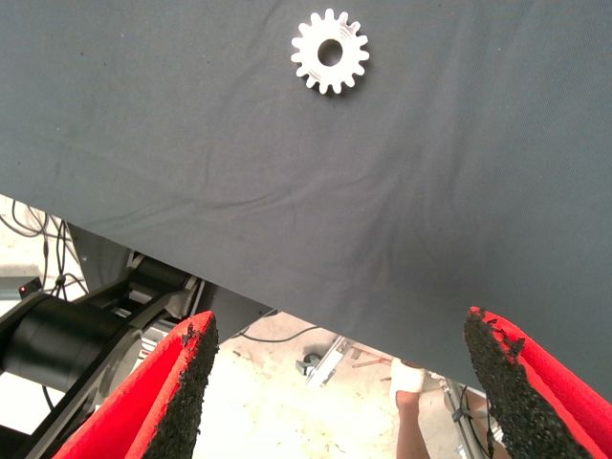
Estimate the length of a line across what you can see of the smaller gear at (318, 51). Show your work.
Physical span ≈ 4.6 cm
Opposite edges: (295, 53), (361, 49)
Apparent span = √((361 − 295)² + (53 − 49)²) = 66 px
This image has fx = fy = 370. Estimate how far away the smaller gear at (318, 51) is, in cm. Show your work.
Depth = focal length × physical span / apparent span = 370 × 4.6 / 66 = 25.8 cm
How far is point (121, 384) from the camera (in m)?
0.068
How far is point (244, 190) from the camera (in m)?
0.303
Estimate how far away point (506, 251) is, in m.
0.308
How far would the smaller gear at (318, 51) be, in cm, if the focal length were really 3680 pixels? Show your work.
Depth = focal length × physical span / apparent span = 3680 × 4.6 / 66 = 256.5 cm
